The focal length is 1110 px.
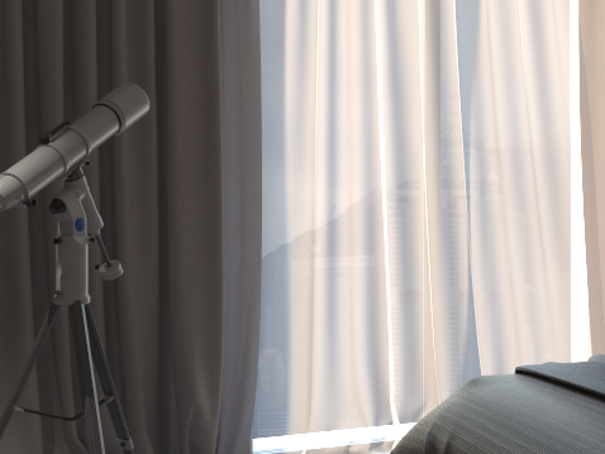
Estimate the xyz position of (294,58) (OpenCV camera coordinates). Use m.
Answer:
(-0.03, -0.64, 4.30)

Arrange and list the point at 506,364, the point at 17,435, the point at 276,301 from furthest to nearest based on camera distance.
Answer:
1. the point at 506,364
2. the point at 276,301
3. the point at 17,435

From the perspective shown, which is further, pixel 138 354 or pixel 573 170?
pixel 573 170

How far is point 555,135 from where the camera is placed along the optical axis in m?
4.68

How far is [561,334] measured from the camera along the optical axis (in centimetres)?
475

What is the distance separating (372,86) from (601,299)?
4.61ft

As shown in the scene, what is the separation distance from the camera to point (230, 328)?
4.12m

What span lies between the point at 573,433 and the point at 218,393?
2.00m

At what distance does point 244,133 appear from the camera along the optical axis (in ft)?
13.6

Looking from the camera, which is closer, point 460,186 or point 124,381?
point 124,381

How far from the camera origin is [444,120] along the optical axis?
177 inches

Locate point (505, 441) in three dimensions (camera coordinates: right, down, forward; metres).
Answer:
(0.43, 0.46, 2.36)

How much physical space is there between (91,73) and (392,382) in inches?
63.8

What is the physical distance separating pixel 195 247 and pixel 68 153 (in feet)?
2.70

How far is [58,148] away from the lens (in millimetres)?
3277

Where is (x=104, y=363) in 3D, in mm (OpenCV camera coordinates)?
(-584, 408, 3481)

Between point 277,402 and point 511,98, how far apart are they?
1.58 meters

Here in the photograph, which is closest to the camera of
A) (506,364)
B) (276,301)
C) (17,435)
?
(17,435)

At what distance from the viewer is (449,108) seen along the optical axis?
14.7 feet

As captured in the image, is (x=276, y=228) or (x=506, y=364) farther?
(x=506, y=364)

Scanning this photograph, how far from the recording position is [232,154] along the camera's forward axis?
13.6ft

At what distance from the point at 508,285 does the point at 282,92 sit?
4.05ft

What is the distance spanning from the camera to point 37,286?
3.99 meters
